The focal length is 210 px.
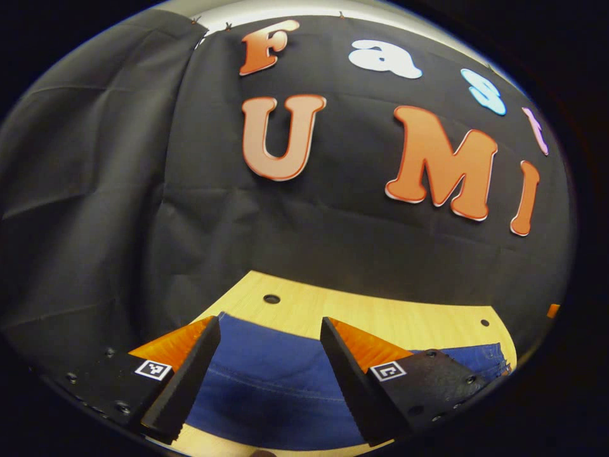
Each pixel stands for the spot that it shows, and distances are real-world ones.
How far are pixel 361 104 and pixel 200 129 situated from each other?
1.762 feet

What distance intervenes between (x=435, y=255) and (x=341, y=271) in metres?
0.355

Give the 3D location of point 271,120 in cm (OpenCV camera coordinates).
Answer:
(-8.9, -38.9, 55.8)

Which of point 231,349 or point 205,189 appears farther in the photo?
point 205,189

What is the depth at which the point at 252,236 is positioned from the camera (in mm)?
740

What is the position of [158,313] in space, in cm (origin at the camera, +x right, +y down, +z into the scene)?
(-66.1, 45.4, 68.2)

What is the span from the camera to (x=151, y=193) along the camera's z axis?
56.5 cm

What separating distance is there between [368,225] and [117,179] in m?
0.804

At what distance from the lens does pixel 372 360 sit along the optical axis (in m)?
0.081

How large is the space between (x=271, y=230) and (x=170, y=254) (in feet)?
1.463

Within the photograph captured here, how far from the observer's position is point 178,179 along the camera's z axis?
61.9cm

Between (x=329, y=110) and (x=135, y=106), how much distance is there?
0.605m

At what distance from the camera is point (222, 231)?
2.461 ft

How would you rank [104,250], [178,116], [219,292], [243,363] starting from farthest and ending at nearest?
[219,292]
[178,116]
[104,250]
[243,363]

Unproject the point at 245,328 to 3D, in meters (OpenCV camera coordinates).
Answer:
(-0.150, 0.305, 0.467)

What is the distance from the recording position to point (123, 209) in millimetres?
450

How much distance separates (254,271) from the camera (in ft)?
2.660

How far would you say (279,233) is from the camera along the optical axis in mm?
708

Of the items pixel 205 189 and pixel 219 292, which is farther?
pixel 219 292

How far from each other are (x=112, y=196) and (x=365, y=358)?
0.707m

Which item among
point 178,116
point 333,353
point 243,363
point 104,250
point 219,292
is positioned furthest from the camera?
point 219,292

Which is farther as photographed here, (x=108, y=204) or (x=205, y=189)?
(x=205, y=189)

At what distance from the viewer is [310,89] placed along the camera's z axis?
1.589ft
